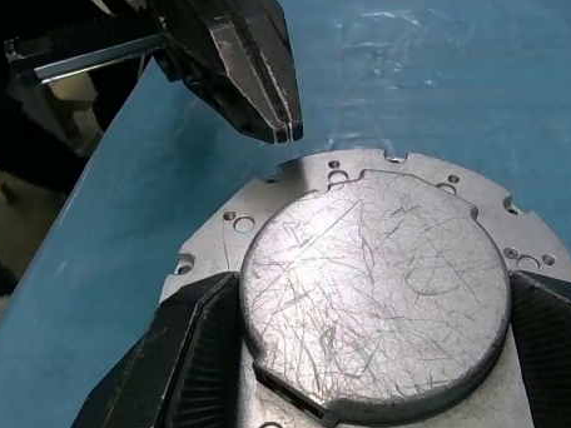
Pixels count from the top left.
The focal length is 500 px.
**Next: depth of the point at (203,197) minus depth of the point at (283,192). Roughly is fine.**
5 inches

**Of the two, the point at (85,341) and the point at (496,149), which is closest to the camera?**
the point at (85,341)

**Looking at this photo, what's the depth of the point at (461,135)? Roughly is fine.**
10 inches

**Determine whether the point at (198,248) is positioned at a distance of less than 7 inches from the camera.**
yes

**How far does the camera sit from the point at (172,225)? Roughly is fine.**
9 inches

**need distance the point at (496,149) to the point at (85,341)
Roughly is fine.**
8 inches

